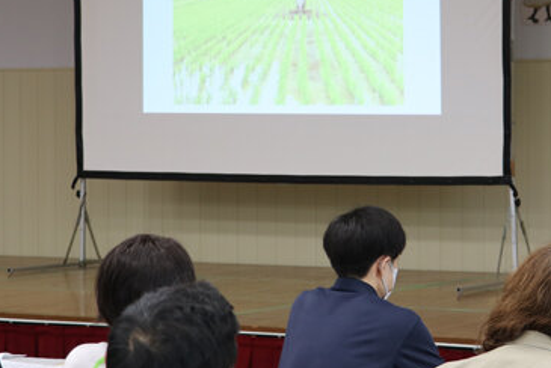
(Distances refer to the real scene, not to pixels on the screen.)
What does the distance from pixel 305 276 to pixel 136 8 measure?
186 centimetres

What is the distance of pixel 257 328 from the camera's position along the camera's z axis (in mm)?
5985

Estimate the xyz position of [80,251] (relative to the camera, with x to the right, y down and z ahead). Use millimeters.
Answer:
(-1235, 428, 8944)

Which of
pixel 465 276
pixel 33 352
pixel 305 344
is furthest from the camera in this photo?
pixel 465 276

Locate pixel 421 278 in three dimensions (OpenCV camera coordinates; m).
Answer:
(0.82, 0.53, 7.72)

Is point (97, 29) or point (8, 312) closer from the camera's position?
point (8, 312)

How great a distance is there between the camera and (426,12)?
289 inches

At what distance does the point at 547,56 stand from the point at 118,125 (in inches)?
100

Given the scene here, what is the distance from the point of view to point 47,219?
9.18 metres

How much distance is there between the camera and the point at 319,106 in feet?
25.4

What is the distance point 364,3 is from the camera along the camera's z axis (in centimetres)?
760

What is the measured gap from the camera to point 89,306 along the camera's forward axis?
669cm

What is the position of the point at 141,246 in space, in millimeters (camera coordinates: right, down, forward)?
(-265, 124, 2773)

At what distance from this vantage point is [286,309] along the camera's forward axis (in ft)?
21.2

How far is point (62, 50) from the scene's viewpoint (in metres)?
9.00

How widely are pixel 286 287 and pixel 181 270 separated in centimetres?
462

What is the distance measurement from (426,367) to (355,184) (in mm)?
4543

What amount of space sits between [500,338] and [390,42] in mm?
5057

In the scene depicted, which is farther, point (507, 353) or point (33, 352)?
point (33, 352)

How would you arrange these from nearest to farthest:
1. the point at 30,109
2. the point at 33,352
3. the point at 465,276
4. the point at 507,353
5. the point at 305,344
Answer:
the point at 507,353, the point at 305,344, the point at 33,352, the point at 465,276, the point at 30,109

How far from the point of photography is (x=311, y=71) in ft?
25.5

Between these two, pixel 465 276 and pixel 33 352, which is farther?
pixel 465 276

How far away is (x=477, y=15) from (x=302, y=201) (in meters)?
1.82
